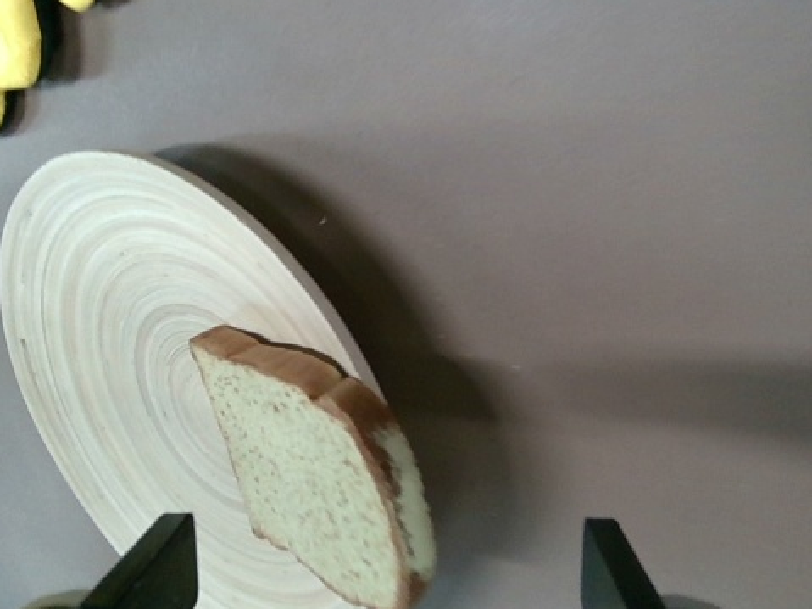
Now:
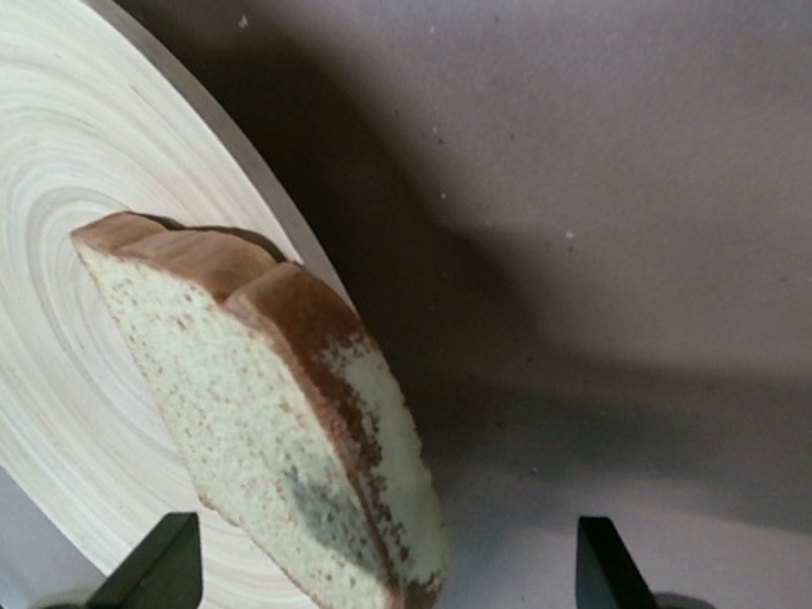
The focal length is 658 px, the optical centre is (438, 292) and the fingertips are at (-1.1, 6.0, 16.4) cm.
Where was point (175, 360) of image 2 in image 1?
[262, 430]
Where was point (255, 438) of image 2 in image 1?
[318, 482]
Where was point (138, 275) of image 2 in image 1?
[245, 375]
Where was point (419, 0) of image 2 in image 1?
[434, 225]
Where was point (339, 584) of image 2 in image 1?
[365, 578]
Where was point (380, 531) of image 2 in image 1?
[398, 537]
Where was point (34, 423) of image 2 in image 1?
[113, 470]
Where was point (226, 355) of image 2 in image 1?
[309, 430]
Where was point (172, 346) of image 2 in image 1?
[262, 421]
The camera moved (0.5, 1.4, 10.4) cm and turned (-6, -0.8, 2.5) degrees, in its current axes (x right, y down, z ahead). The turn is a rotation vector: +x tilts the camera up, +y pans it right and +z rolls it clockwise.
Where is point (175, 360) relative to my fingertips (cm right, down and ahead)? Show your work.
In image 1: (262, 430)
Lens distortion: small
With the camera's turn undone = (262, 430) rotated by (6, 0.8, -2.5) degrees = (279, 366)
Shift in x = 279 - 175 = 104 px
Pixels from centre = 279 - 438 = -159 px
Depth = (focal length * move right - pixels from centre * move ahead) / shift = (658 * 0.5 - (-159) * 10.4) / 104 = (329 - (-1653.6)) / 104 = 1982.6 / 104 = 19.1 cm
Right of the camera = (x - centre x) * depth / focal length = (175 - 438) * 19.1 / 658 = -7.6 cm
Down from the camera = (y - centre y) * depth / focal length = (360 - 292) * 19.1 / 658 = 2.0 cm
From the fingertips = (right, down, depth) - fingertips = (-7.6, 2.0, 19.1) - (-1.1, 6.0, 16.4) = (-6.5, -4.0, 2.7) cm
If I closed now, would that point be between the fingertips? no
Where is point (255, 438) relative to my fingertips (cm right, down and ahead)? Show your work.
In image 1: (318, 482)
Lens distortion: small
With the camera's turn undone = (318, 482) rotated by (6, 0.8, -2.5) degrees = (337, 414)
Shift in x = 337 - 255 = 82 px
Pixels from centre = 337 - 438 = -101 px
Depth = (focal length * move right - pixels from centre * move ahead) / shift = (658 * 0.5 - (-101) * 10.4) / 82 = (329 - (-1050.4)) / 82 = 1379.4 / 82 = 16.8 cm
Right of the camera = (x - centre x) * depth / focal length = (255 - 438) * 16.8 / 658 = -4.7 cm
Down from the camera = (y - centre y) * depth / focal length = (438 - 292) * 16.8 / 658 = 3.7 cm
From the fingertips = (right, down, depth) - fingertips = (-4.7, 3.7, 16.8) - (-1.1, 6.0, 16.4) = (-3.6, -2.3, 0.4) cm
If I closed now, would that point be between the fingertips? no
